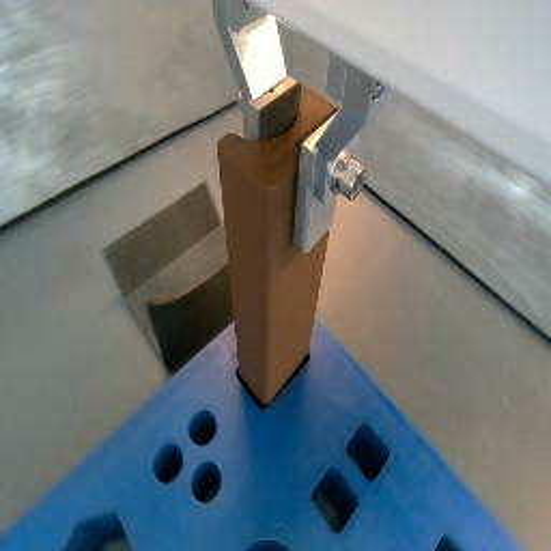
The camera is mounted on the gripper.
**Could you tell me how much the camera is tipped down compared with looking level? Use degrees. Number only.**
49

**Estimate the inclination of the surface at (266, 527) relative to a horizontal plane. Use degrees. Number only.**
1

